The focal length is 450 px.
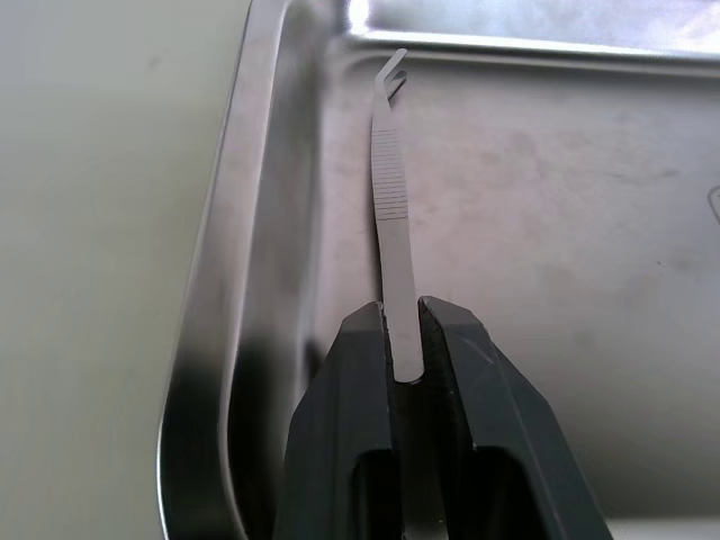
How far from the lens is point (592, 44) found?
0.527ft

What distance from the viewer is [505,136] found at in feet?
0.446

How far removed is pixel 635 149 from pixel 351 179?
0.307ft

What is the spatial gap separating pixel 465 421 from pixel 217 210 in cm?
6.3

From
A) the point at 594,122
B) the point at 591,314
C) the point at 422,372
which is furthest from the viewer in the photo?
the point at 594,122

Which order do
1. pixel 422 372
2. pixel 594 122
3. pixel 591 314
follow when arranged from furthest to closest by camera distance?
pixel 594 122, pixel 591 314, pixel 422 372

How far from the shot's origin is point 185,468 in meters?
0.069

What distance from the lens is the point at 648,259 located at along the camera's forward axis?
12.4 centimetres

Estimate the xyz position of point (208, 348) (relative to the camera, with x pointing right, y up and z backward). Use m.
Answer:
(-0.027, -0.014, -0.080)

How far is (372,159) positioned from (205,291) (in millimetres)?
60

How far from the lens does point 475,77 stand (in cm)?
14.8

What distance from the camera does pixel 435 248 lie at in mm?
117

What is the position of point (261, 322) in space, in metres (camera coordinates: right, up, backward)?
(-0.020, -0.011, -0.090)

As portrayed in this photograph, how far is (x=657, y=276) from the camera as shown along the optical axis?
0.122 m

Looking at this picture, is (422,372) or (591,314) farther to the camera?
(591,314)

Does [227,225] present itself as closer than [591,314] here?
Yes

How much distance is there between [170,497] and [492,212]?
102 mm

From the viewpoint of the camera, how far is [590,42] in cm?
16.1

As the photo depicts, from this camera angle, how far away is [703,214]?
13.4 centimetres

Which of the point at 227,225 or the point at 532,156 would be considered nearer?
the point at 227,225

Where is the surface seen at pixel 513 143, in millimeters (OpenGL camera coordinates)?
(47, 38, -135)

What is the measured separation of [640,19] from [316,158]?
138mm

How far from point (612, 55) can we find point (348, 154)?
0.369 feet
